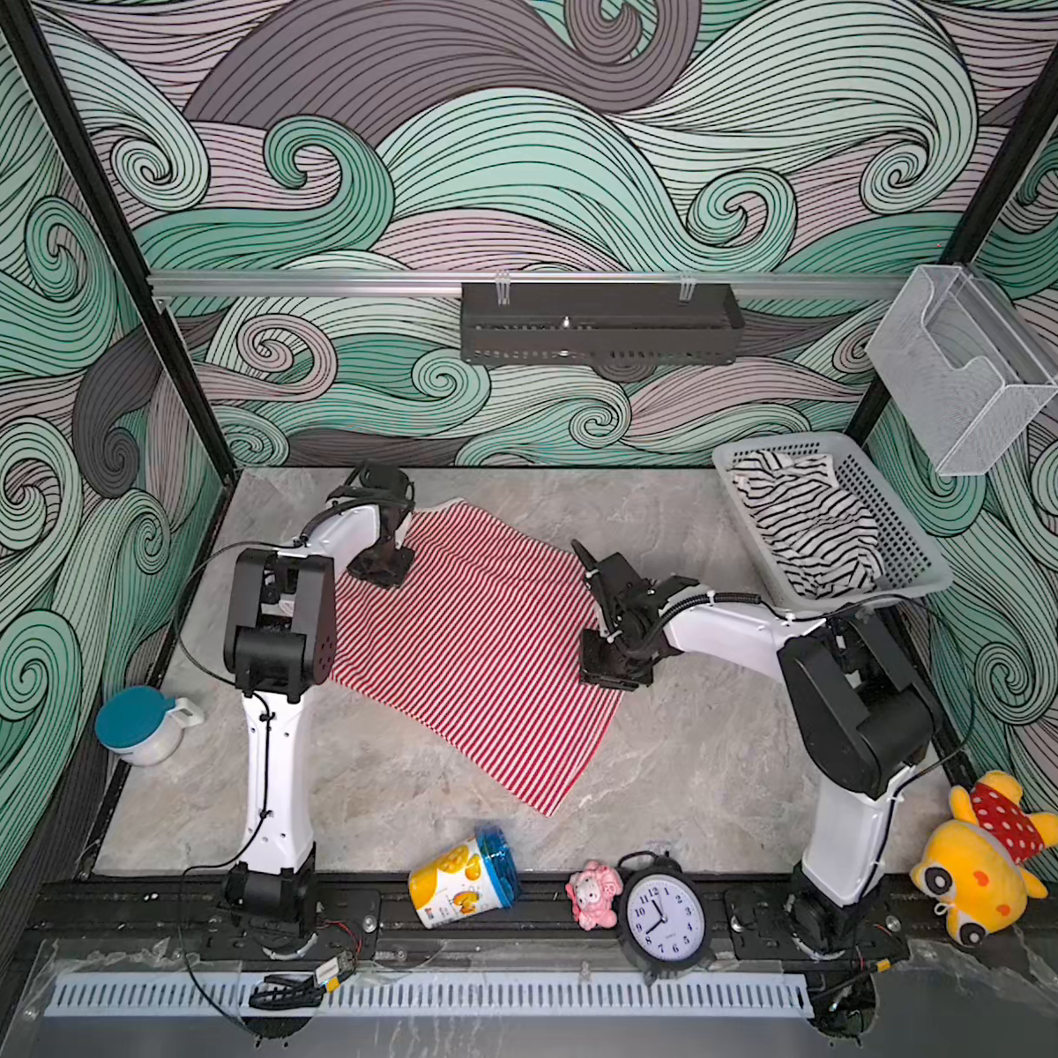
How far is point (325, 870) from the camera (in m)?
0.795
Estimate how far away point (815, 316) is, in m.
1.025
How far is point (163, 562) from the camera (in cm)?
105.6
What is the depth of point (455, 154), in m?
0.845
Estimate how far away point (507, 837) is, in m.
0.819
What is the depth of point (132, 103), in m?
0.800
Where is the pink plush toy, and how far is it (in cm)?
(593, 892), 73.4 cm
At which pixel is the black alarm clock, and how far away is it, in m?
(665, 919), 0.731 m
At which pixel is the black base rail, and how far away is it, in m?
(154, 919), 0.764 m
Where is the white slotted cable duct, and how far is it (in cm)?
(199, 994), 70.4 cm
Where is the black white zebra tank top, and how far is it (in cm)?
(823, 537), 107.8 cm
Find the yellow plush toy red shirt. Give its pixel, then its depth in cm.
(976, 868), 71.8 cm
